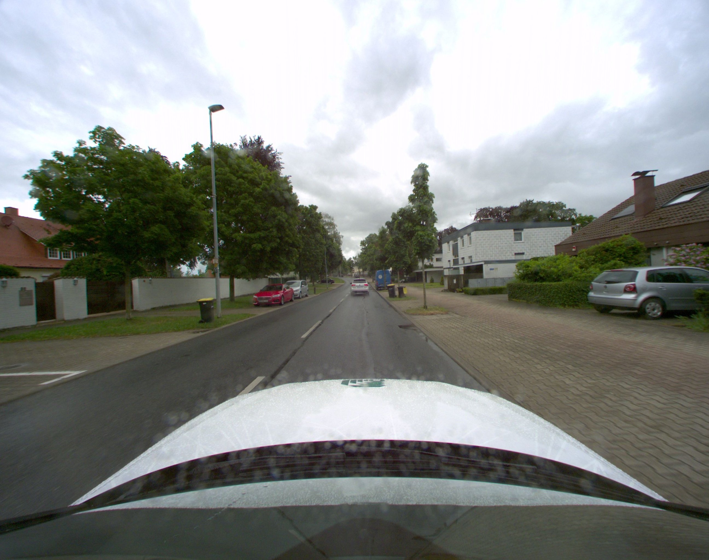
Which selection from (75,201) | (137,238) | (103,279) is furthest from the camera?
(103,279)

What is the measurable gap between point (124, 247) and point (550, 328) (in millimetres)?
14514

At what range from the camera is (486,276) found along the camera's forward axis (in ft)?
75.1

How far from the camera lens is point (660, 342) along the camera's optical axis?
5.09 m

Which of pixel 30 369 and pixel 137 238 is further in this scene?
pixel 137 238

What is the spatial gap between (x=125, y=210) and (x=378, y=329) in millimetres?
9462

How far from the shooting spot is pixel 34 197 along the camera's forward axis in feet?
27.6

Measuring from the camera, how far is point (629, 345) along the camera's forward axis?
500 cm

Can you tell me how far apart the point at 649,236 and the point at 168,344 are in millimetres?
18843

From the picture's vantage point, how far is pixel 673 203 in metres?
13.2

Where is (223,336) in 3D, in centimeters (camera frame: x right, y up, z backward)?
(-398, -166, -776)

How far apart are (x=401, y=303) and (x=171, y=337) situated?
11389 mm

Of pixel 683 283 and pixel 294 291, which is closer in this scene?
pixel 683 283

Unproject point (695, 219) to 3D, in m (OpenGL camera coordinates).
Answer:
(13.32, 2.32, -10.51)

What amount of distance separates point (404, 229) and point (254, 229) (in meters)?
12.8

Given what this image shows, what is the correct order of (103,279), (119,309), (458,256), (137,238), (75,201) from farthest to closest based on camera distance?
(458,256) > (103,279) > (119,309) > (137,238) > (75,201)

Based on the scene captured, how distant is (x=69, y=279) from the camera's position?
41.0 ft

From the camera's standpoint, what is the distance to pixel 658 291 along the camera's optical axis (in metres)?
7.23

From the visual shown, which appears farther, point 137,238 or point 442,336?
point 137,238

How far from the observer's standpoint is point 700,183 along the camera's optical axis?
43.7ft

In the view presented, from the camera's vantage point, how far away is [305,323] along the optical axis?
9.53 meters

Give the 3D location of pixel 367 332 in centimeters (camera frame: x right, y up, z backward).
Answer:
(23, -155, -765)

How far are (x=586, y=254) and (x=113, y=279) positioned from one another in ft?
85.5
